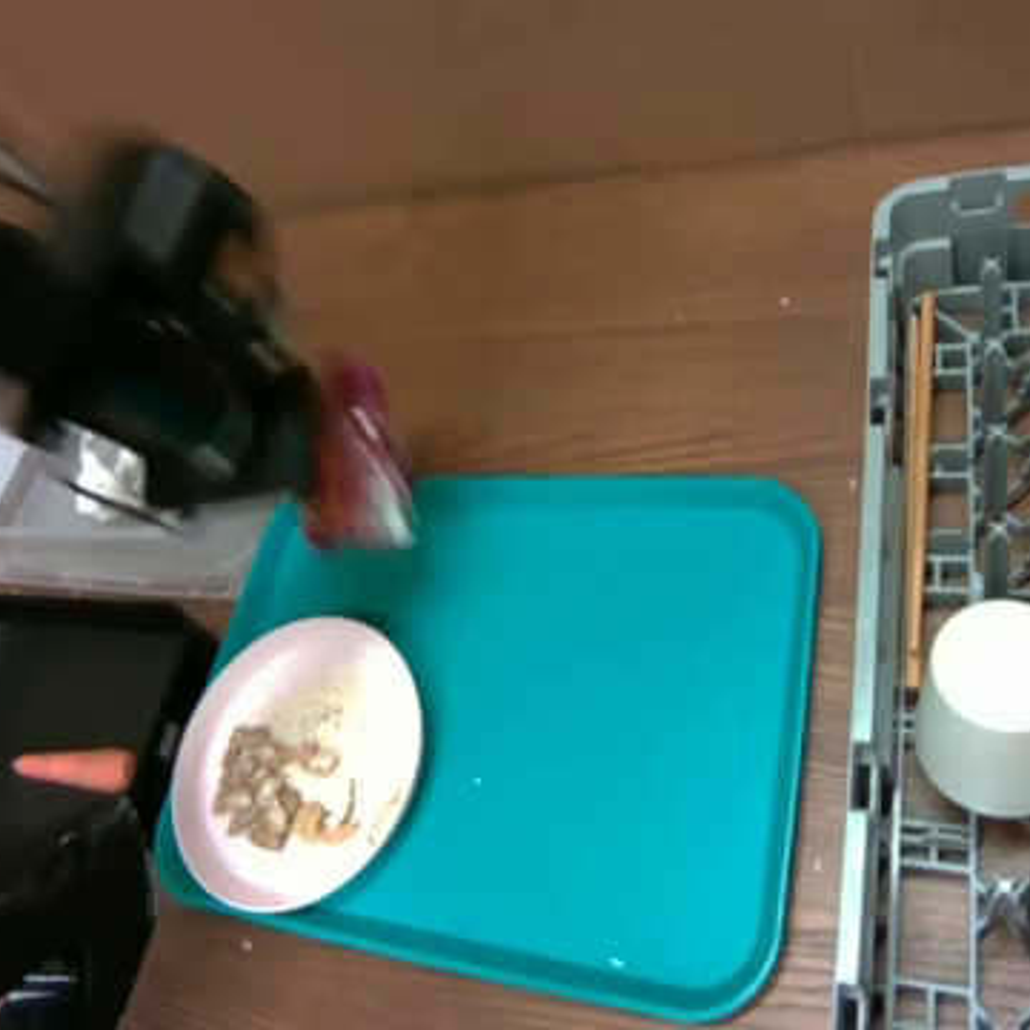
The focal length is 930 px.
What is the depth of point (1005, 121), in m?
0.649
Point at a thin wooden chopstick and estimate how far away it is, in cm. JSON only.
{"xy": [928, 301], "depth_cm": 57.0}
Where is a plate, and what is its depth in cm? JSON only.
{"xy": [319, 653], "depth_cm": 62.8}
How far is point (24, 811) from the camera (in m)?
0.673
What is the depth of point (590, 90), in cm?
70.9
